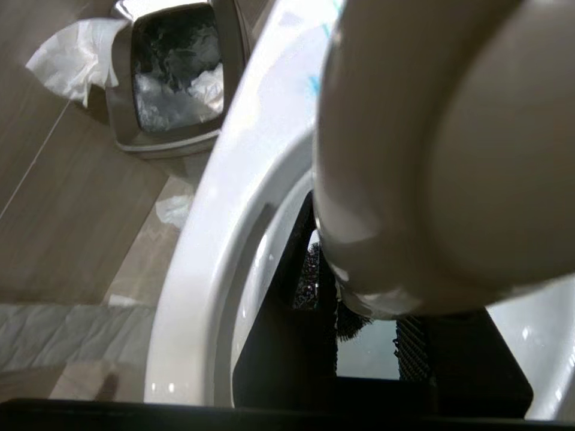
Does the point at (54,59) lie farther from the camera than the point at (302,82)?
yes
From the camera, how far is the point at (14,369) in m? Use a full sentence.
The camera depth at the point at (14,369) is 0.508 metres.
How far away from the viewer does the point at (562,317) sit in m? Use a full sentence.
From the lens, the point at (562,317) is about 0.298 metres away.
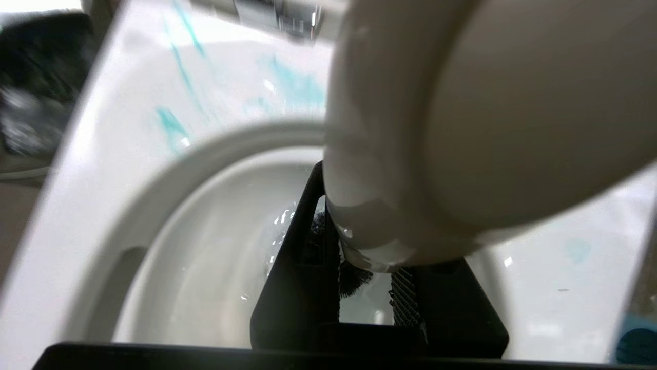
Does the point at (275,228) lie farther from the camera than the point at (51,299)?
yes
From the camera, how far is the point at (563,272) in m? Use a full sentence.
The camera depth at the point at (563,272) is 0.210 metres.
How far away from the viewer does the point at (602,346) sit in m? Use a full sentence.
From the lens, the point at (602,346) is about 0.204 metres away.
